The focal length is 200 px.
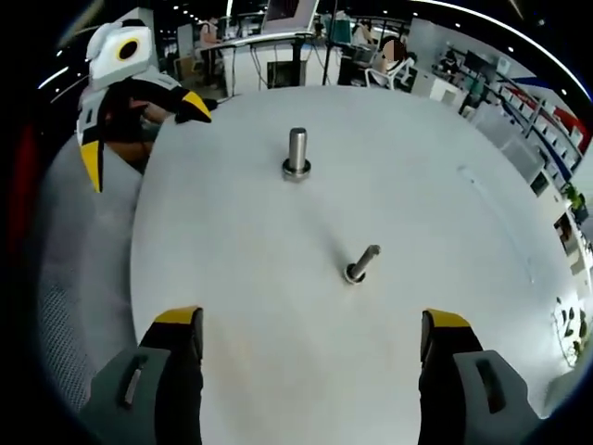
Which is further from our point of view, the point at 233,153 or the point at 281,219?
the point at 233,153

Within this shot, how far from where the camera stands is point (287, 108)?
0.368 metres

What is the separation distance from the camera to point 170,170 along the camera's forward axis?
24.9cm

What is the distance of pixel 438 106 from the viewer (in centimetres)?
59.9

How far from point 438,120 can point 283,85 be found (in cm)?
238.2

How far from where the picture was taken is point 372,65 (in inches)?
60.26

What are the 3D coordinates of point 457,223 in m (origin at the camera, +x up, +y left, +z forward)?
(0.004, -0.222, 0.224)

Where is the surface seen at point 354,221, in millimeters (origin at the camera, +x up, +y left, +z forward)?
(6, -55, 213)

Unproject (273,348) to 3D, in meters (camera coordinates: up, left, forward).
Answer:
(-0.100, 0.025, 0.138)

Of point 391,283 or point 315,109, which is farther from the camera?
point 315,109

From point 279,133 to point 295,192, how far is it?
0.143 metres

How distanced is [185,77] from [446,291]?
14.769 feet

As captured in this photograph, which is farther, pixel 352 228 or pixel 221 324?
pixel 352 228

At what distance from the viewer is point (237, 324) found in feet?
0.481

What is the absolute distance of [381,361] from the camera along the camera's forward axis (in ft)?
0.436

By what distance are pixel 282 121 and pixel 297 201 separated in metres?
0.203

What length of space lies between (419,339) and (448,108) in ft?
3.432

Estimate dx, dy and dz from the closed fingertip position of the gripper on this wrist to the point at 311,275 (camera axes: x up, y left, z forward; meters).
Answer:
(0.017, -0.003, 0.050)

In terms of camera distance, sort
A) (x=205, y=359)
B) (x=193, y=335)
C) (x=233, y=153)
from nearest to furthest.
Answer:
(x=193, y=335) < (x=205, y=359) < (x=233, y=153)

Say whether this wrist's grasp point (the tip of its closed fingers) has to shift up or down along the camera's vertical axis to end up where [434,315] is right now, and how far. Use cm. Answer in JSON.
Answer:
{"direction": "up", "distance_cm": 2.0}

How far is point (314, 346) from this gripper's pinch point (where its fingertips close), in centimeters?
4.0

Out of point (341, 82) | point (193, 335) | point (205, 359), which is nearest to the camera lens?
point (193, 335)

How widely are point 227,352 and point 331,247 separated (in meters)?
0.140

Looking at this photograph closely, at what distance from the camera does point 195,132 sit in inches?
12.27

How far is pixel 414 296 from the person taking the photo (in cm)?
16.7

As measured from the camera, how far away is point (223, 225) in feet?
0.653

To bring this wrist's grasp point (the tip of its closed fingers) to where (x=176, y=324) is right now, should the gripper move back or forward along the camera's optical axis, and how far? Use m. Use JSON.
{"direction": "back", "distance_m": 0.061}
